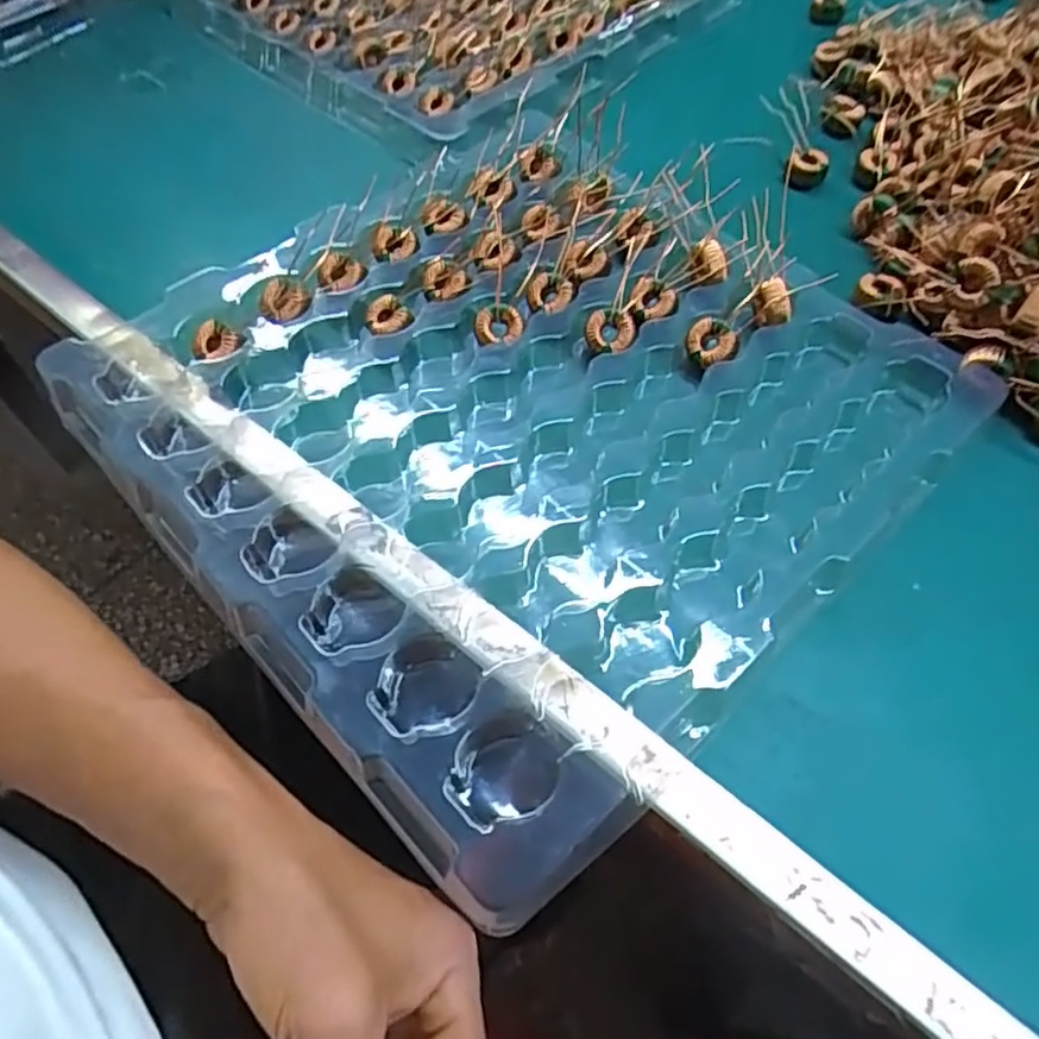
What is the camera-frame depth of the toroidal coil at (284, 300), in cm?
34.6
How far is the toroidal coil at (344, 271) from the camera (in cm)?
35.4
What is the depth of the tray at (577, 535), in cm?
32.3
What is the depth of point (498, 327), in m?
0.336
